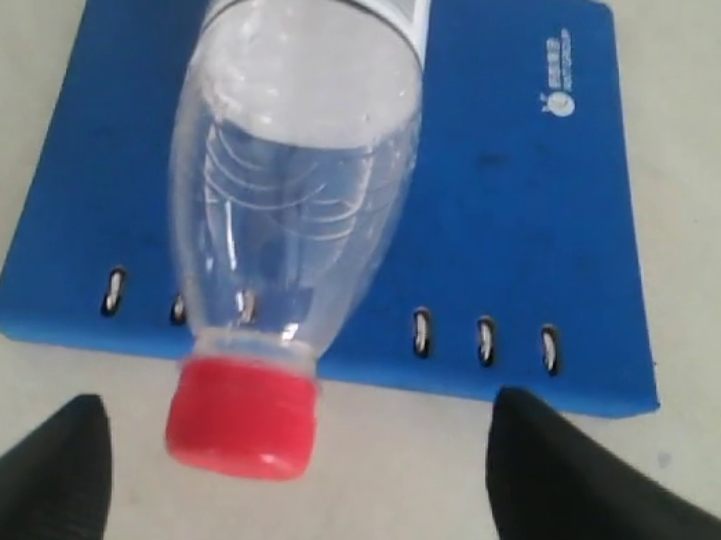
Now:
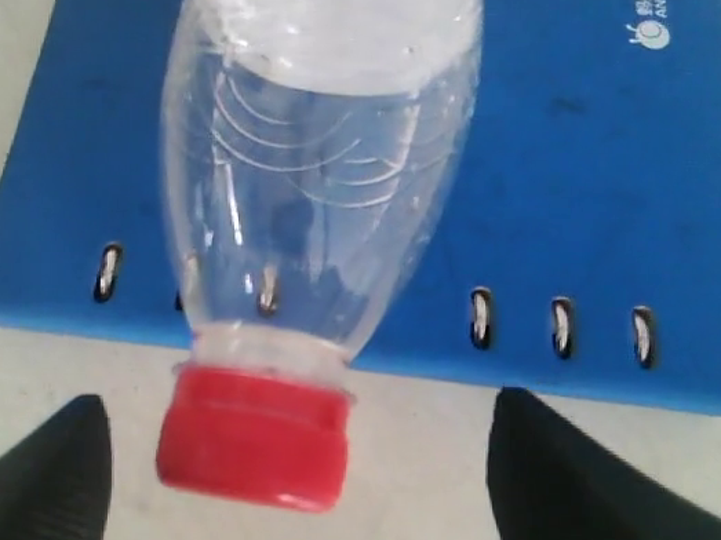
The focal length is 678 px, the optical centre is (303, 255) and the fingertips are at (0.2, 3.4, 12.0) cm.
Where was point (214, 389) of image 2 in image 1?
[213, 375]
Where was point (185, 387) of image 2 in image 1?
[189, 374]
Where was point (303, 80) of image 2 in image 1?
[280, 135]
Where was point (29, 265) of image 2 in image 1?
[47, 285]
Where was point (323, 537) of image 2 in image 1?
[288, 521]
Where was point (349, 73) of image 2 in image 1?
[317, 131]
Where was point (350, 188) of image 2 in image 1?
[318, 224]
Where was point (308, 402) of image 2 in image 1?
[285, 387]
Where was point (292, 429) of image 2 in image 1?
[274, 404]
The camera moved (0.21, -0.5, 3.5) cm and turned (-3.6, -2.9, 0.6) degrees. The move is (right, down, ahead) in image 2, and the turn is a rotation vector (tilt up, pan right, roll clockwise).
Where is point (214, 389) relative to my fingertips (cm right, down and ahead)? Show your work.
Same point in image 1: (213, 375)
Lens distortion: small
With the camera's turn undone = (213, 375) rotated by (3.6, 2.9, -0.6) degrees = (249, 332)
Parallax in y = 332 - 389 = -57 px
Pixels from centre = 332 - 255 = 77 px
Depth = (focal length * move down - pixels from centre * move ahead) / parallax = (678 * (-0.5) - 77 * 3.5) / (-57) = (-339 - 269.5) / (-57) = -608.5 / (-57) = 10.7 cm
Right of the camera = (x - centre x) * depth / focal length = (214 - 303) * 10.7 / 678 = -1.4 cm
Down from the camera = (y - centre y) * depth / focal length = (389 - 255) * 10.7 / 678 = 2.1 cm
From the fingertips = (right, down, depth) - fingertips = (-1.4, 2.1, 10.7) - (0.2, 3.4, 12.0) = (-1.6, -1.3, -1.3) cm
Between the fingers? maybe
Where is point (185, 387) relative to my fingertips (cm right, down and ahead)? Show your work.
Same point in image 1: (189, 374)
Lens distortion: small
With the camera's turn undone = (189, 374) rotated by (3.6, 2.9, -0.6) degrees = (226, 331)
Parallax in y = 331 - 387 = -56 px
Pixels from centre = 331 - 255 = 76 px
Depth = (focal length * move down - pixels from centre * move ahead) / parallax = (678 * (-0.5) - 76 * 3.5) / (-56) = (-339 - 266) / (-56) = -605 / (-56) = 10.8 cm
Right of the camera = (x - centre x) * depth / focal length = (185 - 303) * 10.8 / 678 = -1.9 cm
Down from the camera = (y - centre y) * depth / focal length = (387 - 255) * 10.8 / 678 = 2.1 cm
From the fingertips = (right, down, depth) - fingertips = (-1.9, 2.1, 10.8) - (0.2, 3.4, 12.0) = (-2.1, -1.3, -1.2) cm
Between the fingers? maybe
